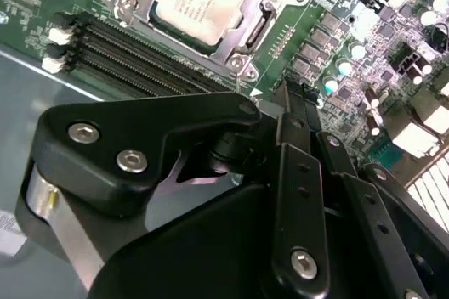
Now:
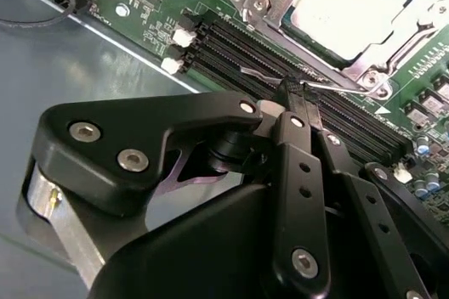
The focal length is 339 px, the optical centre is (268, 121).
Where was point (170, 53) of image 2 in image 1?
[49, 52]
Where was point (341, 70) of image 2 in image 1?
[209, 56]
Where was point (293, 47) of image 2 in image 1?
[166, 40]
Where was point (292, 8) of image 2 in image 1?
[156, 2]
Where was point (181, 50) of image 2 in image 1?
[59, 48]
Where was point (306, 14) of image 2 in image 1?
[168, 7]
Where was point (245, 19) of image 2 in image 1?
[117, 17]
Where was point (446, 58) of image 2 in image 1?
[293, 38]
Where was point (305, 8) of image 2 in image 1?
[166, 2]
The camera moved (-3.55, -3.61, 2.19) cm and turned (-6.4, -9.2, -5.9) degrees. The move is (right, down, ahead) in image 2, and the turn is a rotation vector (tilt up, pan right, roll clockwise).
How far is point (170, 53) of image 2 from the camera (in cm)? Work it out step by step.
Same point in image 1: (49, 52)
Lens distortion: small
With the camera's turn undone = (49, 52) rotated by (6.4, 9.2, 5.9) degrees = (123, 0)
Disparity in y = 0 - 53 = -53 px
Pixels from centre = 0 - 121 = -121 px
Depth = (focal length · move down - pixels from centre · move ahead) / disparity = (339 · (-3.61) - (-121) · 2.19) / (-53) = (-1223.79 - (-264.99)) / (-53) = -958.8 / (-53) = 18.1 cm
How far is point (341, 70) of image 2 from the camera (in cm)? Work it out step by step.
Same point in image 1: (209, 56)
Lens distortion: small
With the camera's turn undone = (209, 56) rotated by (6.4, 9.2, 5.9) degrees = (272, 14)
Disparity in x = 272 - 341 = -69 px
Pixels from centre = 272 - 268 = 4 px
Depth = (focal length · move right - pixels from centre · move ahead) / disparity = (339 · (-3.55) - 4 · 2.19) / (-69) = (-1203.45 - 8.76) / (-69) = -1212.21 / (-69) = 17.6 cm
